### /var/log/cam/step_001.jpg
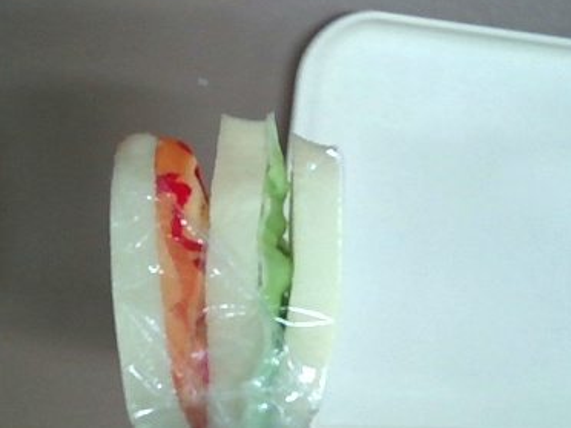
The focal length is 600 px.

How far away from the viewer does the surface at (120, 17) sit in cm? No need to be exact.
Its depth is about 28 centimetres.
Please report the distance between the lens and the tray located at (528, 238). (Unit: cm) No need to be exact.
The camera is 34 centimetres from the tray located at (528, 238).
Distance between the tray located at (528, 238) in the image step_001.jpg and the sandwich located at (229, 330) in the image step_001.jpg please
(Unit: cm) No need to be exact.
It's about 27 centimetres.
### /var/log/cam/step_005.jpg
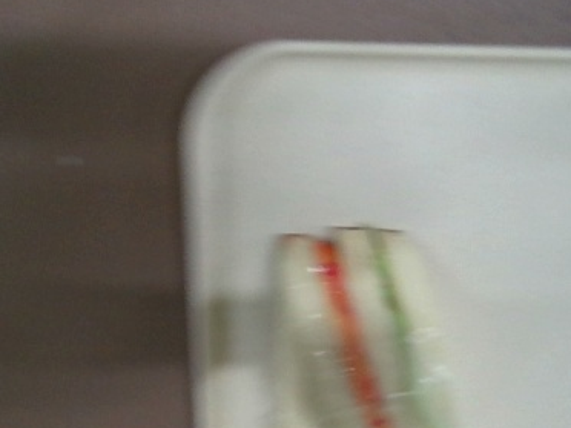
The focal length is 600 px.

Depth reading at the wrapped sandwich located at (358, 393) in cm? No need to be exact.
Estimated at 22 centimetres.
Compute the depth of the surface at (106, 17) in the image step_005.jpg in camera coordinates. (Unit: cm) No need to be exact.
Around 21 centimetres.
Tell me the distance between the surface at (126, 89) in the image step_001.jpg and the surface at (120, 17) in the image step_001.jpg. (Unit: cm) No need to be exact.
Close to 3 centimetres.
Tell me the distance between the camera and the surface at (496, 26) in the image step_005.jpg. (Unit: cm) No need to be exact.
About 21 centimetres from the camera.
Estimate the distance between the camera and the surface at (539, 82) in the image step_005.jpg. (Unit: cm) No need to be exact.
About 22 centimetres.
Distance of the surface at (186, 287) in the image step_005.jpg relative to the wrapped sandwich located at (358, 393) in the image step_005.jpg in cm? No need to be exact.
I get 8 centimetres.
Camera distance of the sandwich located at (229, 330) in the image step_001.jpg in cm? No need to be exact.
Around 11 centimetres.
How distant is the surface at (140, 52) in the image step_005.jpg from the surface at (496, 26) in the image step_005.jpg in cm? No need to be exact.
It's about 12 centimetres.
